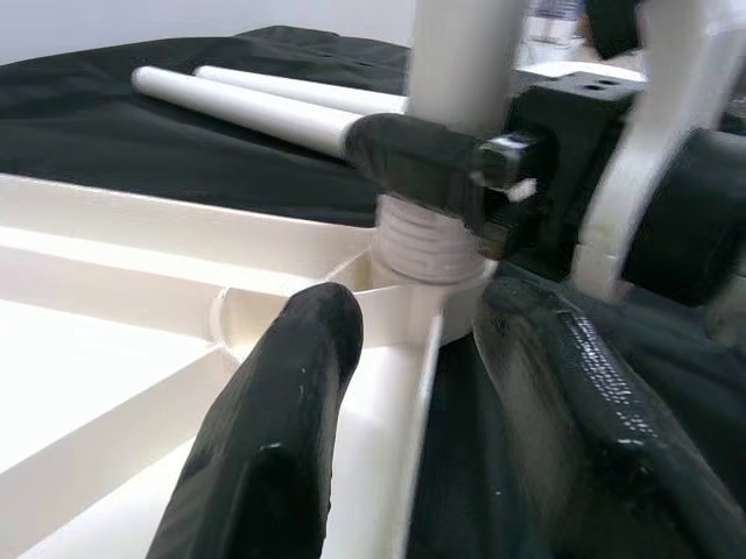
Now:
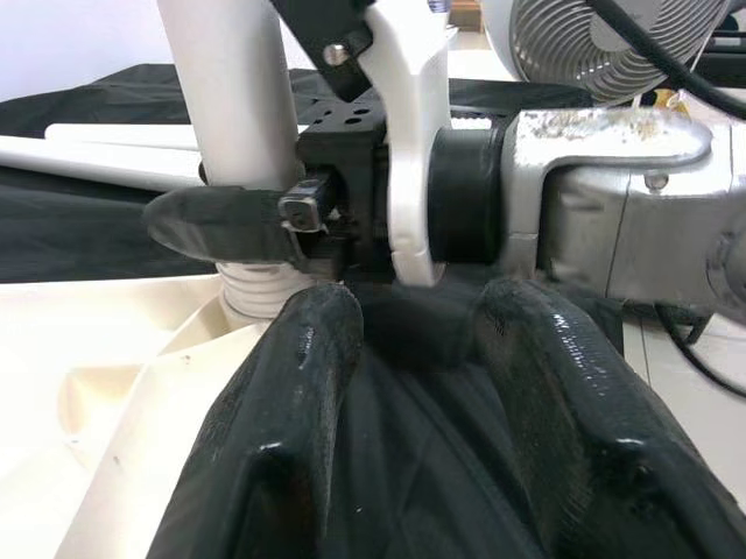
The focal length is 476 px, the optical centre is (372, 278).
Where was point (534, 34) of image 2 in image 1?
hidden
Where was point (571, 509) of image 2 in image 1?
on the gripper
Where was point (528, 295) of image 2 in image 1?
on the gripper
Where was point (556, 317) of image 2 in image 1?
on the gripper
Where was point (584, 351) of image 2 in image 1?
on the gripper
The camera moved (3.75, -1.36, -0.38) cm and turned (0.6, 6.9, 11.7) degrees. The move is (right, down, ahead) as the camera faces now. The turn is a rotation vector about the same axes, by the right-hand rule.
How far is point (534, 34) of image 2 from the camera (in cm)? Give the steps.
Match in image 1: hidden, so can't triangulate
Depth ~ 54.0 cm
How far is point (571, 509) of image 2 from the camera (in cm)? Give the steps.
Match in image 1: it moves with the camera, so can't triangulate
Depth ~ 6.1 cm
